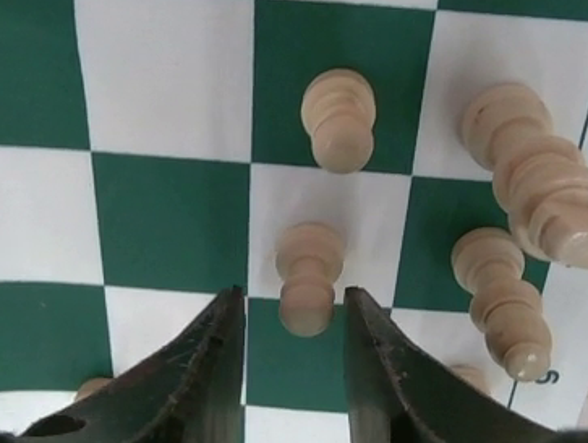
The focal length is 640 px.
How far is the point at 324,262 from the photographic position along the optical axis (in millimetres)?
146

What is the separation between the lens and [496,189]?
0.11m

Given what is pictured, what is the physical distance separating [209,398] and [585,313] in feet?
0.37

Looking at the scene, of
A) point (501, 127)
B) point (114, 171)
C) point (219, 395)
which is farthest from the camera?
point (114, 171)

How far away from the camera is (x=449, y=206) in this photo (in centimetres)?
14.8

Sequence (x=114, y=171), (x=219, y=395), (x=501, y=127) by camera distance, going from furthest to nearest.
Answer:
(x=114, y=171), (x=501, y=127), (x=219, y=395)

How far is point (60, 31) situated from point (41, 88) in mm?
14

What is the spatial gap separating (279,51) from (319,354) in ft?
0.27

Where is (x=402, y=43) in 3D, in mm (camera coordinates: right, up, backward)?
(23, 37, -131)

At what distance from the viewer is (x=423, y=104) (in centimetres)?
13.7

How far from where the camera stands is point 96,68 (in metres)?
0.14

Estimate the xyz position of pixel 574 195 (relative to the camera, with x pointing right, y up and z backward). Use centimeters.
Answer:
(4.3, 0.4, -9.5)

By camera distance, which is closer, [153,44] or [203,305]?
[153,44]

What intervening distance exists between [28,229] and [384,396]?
107 millimetres

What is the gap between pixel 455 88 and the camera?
0.443ft

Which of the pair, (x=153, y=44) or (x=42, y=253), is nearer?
(x=153, y=44)

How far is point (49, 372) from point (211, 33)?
4.18 inches

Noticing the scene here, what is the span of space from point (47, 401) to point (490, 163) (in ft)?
0.46

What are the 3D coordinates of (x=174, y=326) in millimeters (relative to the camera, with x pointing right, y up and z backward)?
(-32, -28, -169)

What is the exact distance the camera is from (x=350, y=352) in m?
0.13

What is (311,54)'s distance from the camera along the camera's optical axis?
5.25 inches

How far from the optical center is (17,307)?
0.551ft

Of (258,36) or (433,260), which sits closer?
(258,36)
